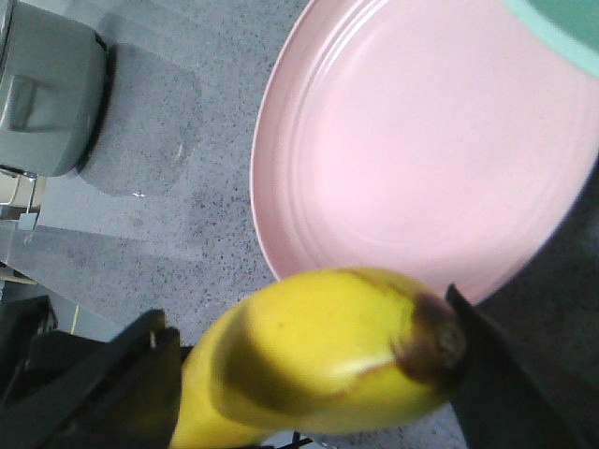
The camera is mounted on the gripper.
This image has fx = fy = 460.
<question>To reach the banana, which is stationary, would the pink plate at (x=427, y=137) move closer to the camera or farther from the camera?</question>
<answer>Closer.</answer>
<question>Could you check if the banana is to the left or right of the pink plate at (x=427, y=137) in this image?</question>
<answer>Left.</answer>
<question>So the gripper's too far from the pink plate at (x=427, y=137) — which way should it move in the image, up or down?</question>
<answer>Up.</answer>
<question>Which vertical direction in the frame gets the pink plate at (x=427, y=137) over to the banana?</question>
<answer>Down.</answer>
